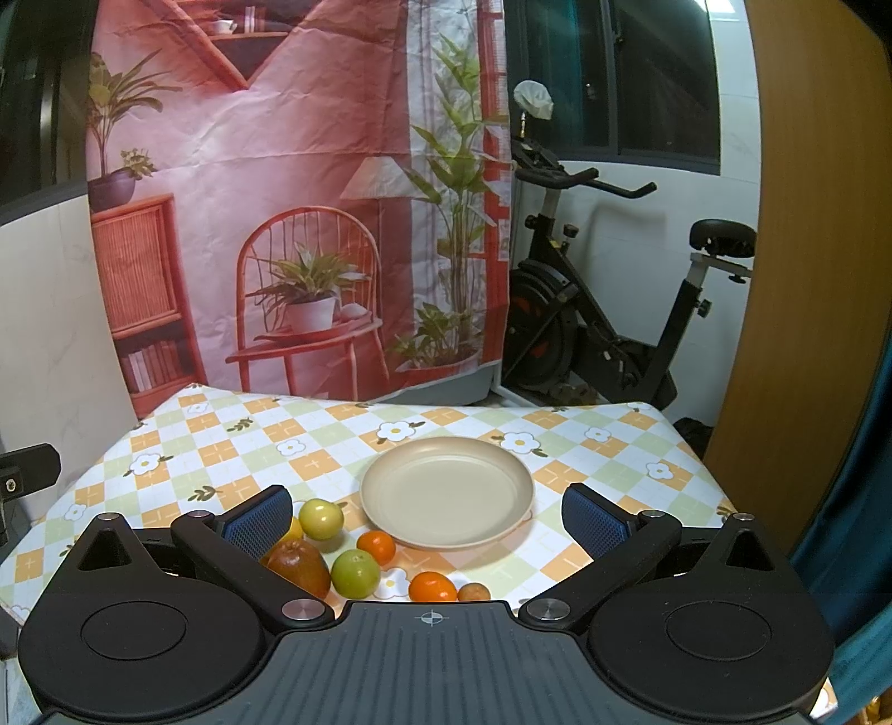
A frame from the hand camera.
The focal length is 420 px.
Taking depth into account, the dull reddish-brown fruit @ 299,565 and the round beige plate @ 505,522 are 22 cm apart.
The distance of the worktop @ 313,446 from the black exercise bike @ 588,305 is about 105 cm.
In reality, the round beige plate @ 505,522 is 19 cm wide.
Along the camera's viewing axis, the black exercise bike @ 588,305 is 128 cm out.
